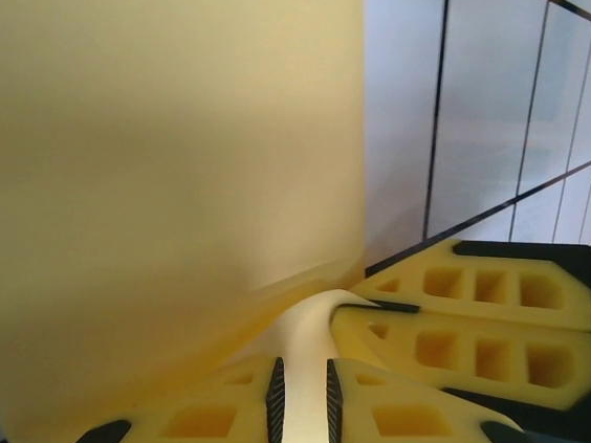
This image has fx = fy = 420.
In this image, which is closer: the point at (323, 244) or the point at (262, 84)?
The point at (262, 84), by the look of it.
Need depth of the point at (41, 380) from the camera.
Looks like 7.0 centimeters.
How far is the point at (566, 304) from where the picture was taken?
10.2 centimeters or so.
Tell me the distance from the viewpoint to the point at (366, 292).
The depth is 11.8 centimeters.
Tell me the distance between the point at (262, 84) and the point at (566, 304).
Straight line: 9.1 centimeters.
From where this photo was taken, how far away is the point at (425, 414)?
Close to 7.0 centimeters.
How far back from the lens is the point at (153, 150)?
That's 7.5 centimeters.
